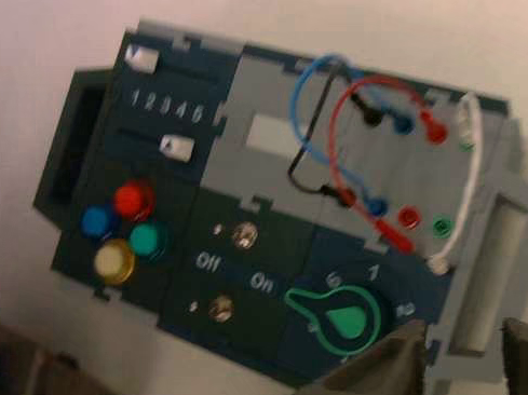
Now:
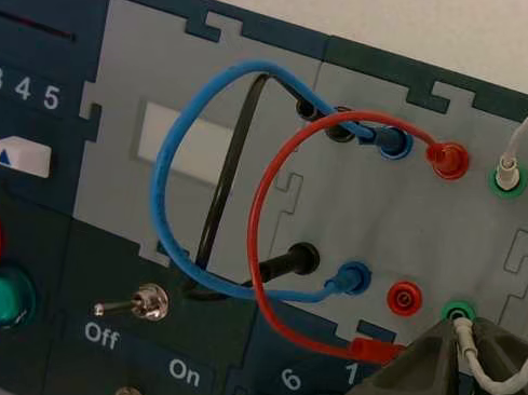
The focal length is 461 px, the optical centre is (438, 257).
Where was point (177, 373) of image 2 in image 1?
[256, 284]
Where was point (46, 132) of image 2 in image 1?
[192, 133]
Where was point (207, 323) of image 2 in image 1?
[281, 246]
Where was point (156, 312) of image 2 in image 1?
[247, 241]
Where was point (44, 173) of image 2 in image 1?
[187, 158]
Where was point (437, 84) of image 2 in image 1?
[429, 91]
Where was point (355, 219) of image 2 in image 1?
[379, 172]
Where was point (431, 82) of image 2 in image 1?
[425, 90]
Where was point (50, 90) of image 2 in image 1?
[196, 110]
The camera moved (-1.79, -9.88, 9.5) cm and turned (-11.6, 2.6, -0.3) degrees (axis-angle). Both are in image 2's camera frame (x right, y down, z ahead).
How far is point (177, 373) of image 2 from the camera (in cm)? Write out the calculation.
Match in image 1: (256, 284)
Lens distortion: small
Without the rotation = (256, 284) rotated by (11.6, -2.6, 0.3) degrees = (230, 189)
Shift in y = 189 - 373 = -184 px
Pixels from centre = 189 - 257 = -68 px
Depth = (focal length · move down - pixels from centre · move ahead) / shift = (461 · (-9.88) - (-68) · 9.5) / (-184) = (-4554.68 - (-646)) / (-184) = -3908.68 / (-184) = 21.2 cm
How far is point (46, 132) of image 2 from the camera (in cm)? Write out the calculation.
Match in image 1: (192, 133)
Lens distortion: small
Without the rotation = (192, 133) rotated by (11.6, -2.6, 0.3) degrees = (144, 19)
Shift in y = 19 - 132 = -113 px
Pixels from centre = 19 - 257 = -238 px
Depth = (focal length · move down - pixels from centre · move ahead) / shift = (461 · (-9.88) - (-238) · 9.5) / (-113) = (-4554.68 - (-2261)) / (-113) = -2293.68 / (-113) = 20.3 cm
